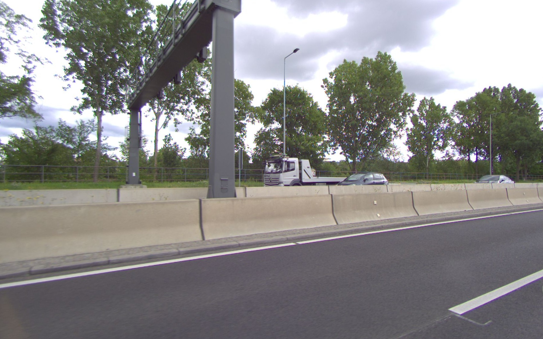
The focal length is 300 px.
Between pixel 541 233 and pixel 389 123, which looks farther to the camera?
pixel 389 123

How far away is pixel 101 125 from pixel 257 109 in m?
14.4

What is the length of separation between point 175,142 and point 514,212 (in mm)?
27083

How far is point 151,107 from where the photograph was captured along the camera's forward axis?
1153 inches

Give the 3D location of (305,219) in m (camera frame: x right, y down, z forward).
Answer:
(0.80, 1.14, 7.13)

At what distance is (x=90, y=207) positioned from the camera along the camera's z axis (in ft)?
16.0

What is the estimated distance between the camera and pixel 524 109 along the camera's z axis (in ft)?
199

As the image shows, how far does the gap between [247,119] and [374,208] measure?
2427 cm

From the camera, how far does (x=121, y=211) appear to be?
5097mm

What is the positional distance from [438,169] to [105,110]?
6229 cm

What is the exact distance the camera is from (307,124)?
3923 centimetres

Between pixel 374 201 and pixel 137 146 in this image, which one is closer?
pixel 374 201

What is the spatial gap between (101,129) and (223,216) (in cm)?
2297

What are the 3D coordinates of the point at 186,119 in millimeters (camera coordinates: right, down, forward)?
(-8808, -4988, 30662)

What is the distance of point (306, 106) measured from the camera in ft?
111

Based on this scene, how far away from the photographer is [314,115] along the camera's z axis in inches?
1403

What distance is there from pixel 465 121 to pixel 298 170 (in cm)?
5437

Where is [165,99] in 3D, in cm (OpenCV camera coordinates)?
(-961, -616, 2698)

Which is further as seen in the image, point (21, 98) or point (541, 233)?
point (21, 98)

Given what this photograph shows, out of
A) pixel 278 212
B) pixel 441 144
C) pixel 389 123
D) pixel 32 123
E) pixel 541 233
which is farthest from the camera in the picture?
pixel 441 144

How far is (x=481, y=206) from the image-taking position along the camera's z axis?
11588mm

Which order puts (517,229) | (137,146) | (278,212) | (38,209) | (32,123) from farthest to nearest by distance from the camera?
(32,123), (137,146), (517,229), (278,212), (38,209)

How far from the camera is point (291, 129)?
35682mm
